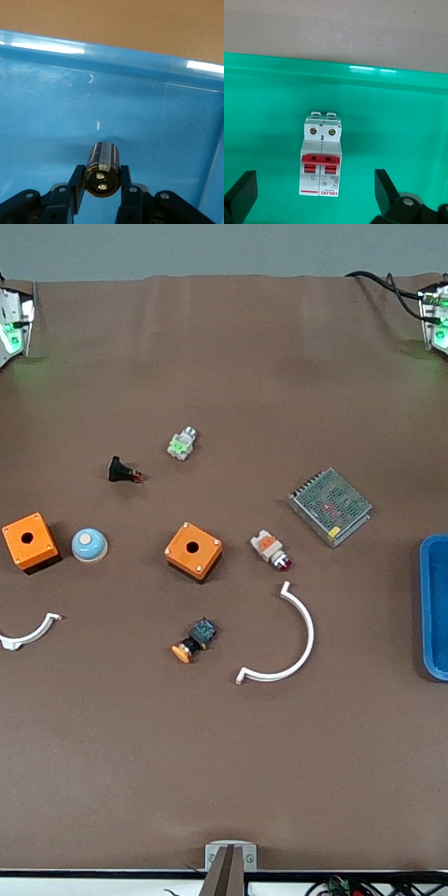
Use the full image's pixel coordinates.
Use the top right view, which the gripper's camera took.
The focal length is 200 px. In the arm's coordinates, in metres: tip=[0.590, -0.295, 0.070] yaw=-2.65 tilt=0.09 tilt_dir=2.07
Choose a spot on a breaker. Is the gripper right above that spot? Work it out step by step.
Breaker: at (321, 157)
Spot straight below the gripper: (316, 167)
Offset right in the image ≈ 0.004 m
Offset up in the image ≈ 0.010 m
Image right, in the arm's axes = (cos(yaw), sin(yaw)) = (cos(-2.65), sin(-2.65)) = (-0.882, -0.472)
Image up, in the arm's axes = (-sin(yaw), cos(yaw)) = (0.472, -0.882)
Move = offset right * image right + offset up * image up = 0.004 * (-0.882, -0.472) + 0.010 * (0.472, -0.882) = (0.001, -0.011) m
Goal = tip + move = (0.590, -0.295) + (0.001, -0.011) = (0.591, -0.306) m
Distance to move = sqrt(0.001^2 + (-0.011)^2) = 0.011 m
Lined up (within 0.02 m)? 0.011 < 0.02, so yes
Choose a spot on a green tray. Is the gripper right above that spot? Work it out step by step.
Green tray: at (420, 130)
Spot straight below the gripper: (316, 167)
Offset right in the image ≈ 0.119 m
Offset up in the image ≈ 0.008 m
Image right, in the arm's axes = (cos(yaw), sin(yaw)) = (cos(-2.65), sin(-2.65)) = (-0.882, -0.472)
Image up, in the arm's axes = (-sin(yaw), cos(yaw)) = (0.472, -0.882)
Move = offset right * image right + offset up * image up = 0.119 * (-0.882, -0.472) + 0.008 * (0.472, -0.882) = (-0.101, -0.063) m
Goal = tip + move = (0.590, -0.295) + (-0.101, -0.063) = (0.489, -0.358) m
Distance to move = sqrt((-0.101)^2 + (-0.063)^2) = 0.119 m
Lined up (within 0.02 m)? 0.119 >= 0.02, so no
